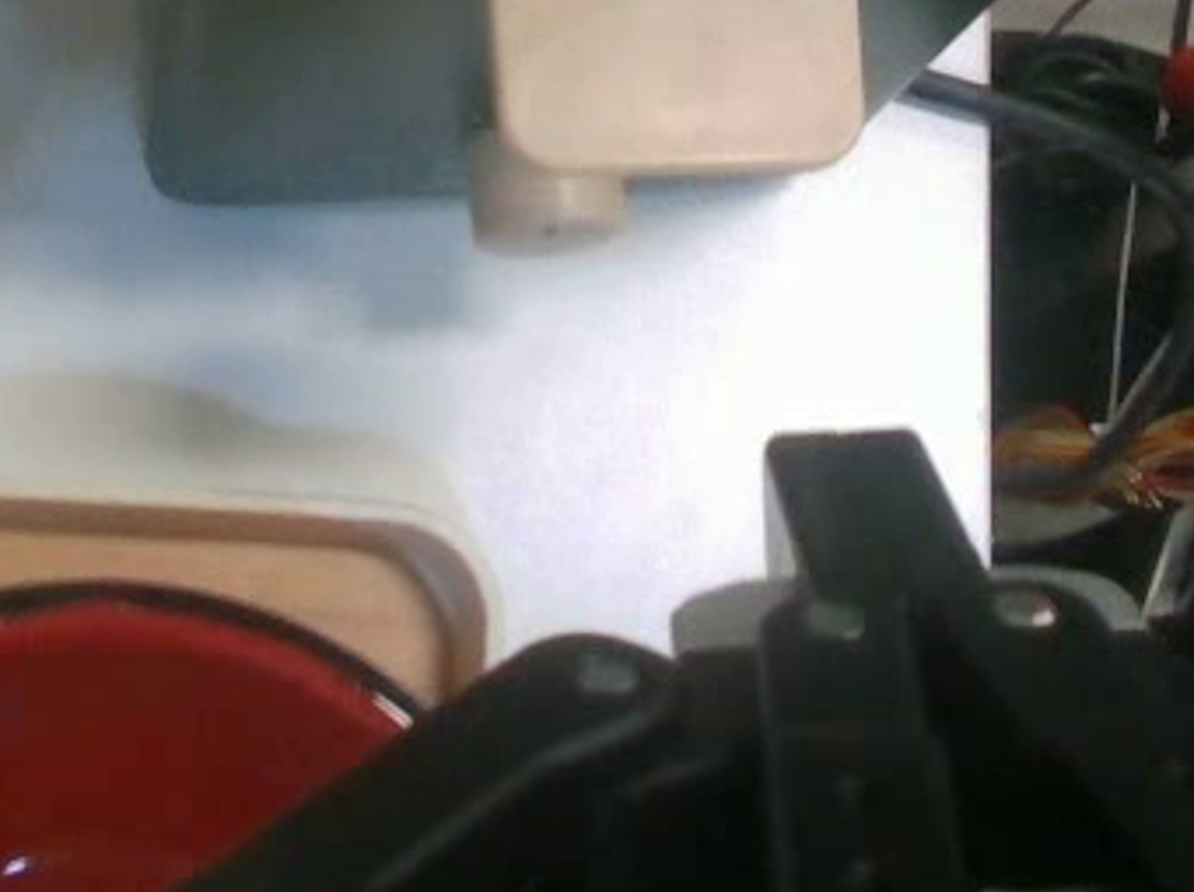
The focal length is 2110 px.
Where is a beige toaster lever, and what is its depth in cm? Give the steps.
Position in the image: (656, 75)
Edges: (498, 115), (857, 8)
Size in pixels = sqrt((857 - 498)^2 + (115 - 8)^2) = 375 px
Real size: about 5.1 cm
Distance from the camera = focal length * real size / size in pixels = 2110 * 5.1 / 375 = 28.7 cm
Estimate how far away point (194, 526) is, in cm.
38.2
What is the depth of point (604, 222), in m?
0.360
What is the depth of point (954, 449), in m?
0.420
